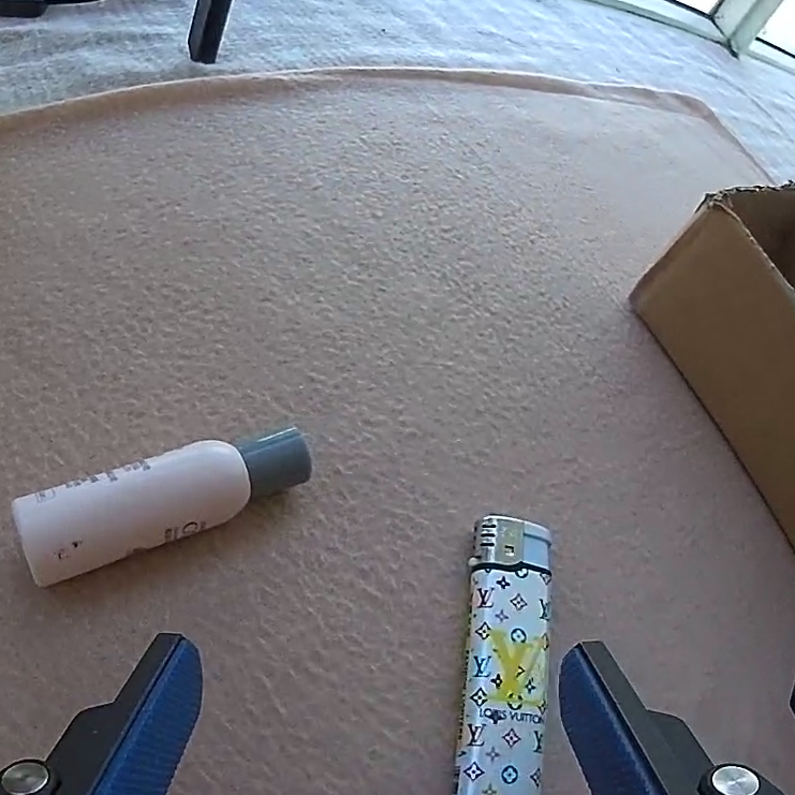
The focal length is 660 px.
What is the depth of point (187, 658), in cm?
11.1
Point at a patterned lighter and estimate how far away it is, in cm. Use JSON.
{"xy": [498, 762], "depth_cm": 14.4}
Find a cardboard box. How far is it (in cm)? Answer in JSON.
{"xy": [719, 302], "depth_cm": 22.4}
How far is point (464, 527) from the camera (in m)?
0.184
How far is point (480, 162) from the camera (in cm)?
27.9
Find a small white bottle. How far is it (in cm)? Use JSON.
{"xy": [82, 525], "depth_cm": 13.0}
